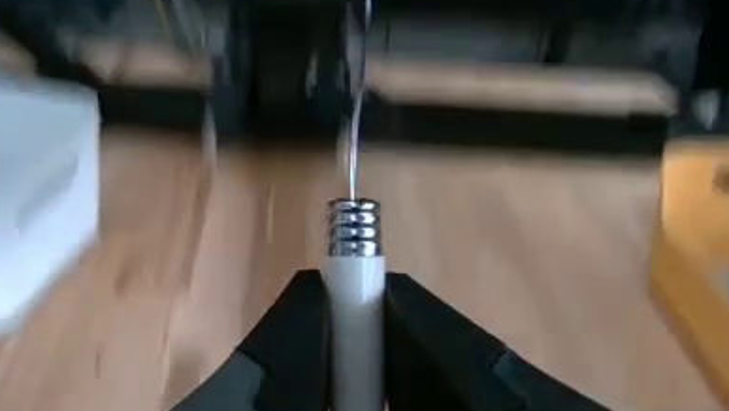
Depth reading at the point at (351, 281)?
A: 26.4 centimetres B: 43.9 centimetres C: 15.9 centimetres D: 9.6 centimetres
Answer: D
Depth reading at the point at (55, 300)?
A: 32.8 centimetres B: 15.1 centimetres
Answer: A
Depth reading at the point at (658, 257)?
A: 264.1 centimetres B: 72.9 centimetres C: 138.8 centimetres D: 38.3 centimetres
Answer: D
